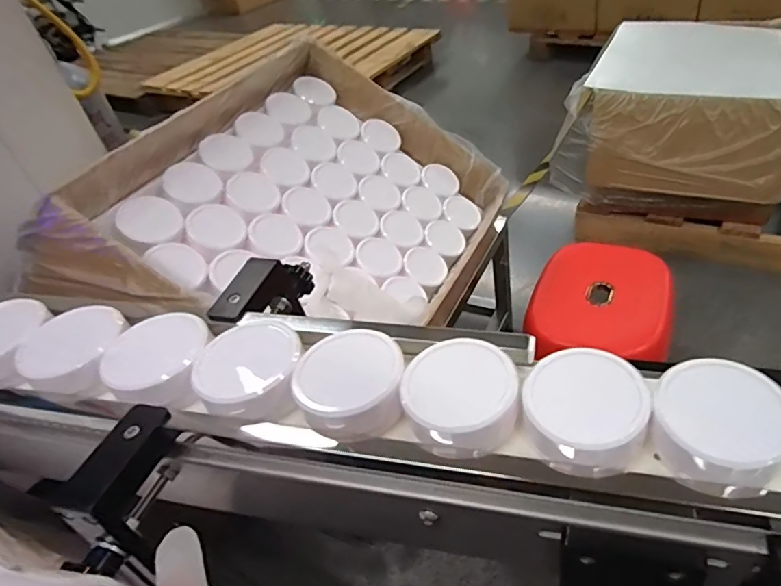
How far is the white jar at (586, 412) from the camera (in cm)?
33.1
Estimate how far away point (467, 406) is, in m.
0.334
